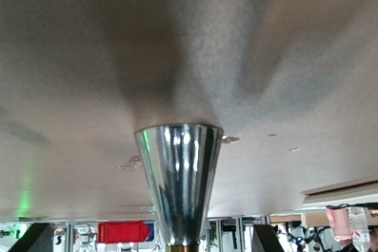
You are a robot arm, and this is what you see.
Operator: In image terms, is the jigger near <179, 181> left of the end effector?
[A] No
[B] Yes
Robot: A
